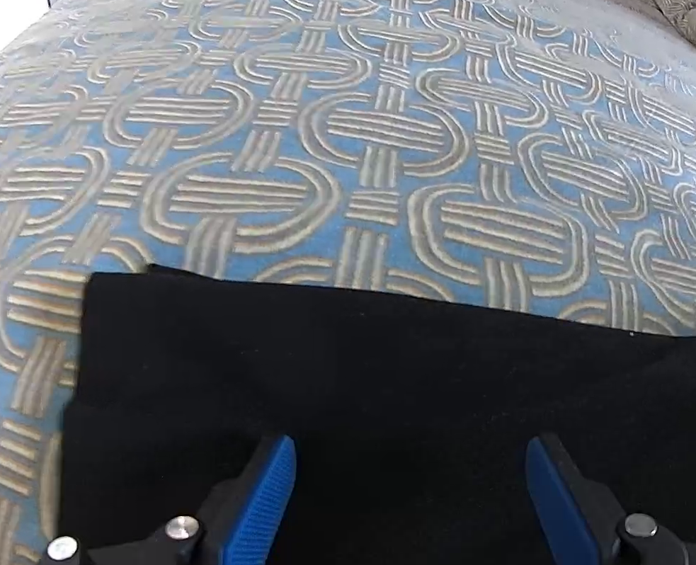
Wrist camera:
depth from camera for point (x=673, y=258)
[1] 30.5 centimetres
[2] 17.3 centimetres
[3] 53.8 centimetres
2
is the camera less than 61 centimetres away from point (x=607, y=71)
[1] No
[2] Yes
2
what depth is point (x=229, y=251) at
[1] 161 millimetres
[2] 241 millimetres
1
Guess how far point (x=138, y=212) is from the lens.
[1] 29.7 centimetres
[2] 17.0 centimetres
2
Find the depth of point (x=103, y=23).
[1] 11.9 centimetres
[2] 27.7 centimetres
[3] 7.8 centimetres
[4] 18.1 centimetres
2
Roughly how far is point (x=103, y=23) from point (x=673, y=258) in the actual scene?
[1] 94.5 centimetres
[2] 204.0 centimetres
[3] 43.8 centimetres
3
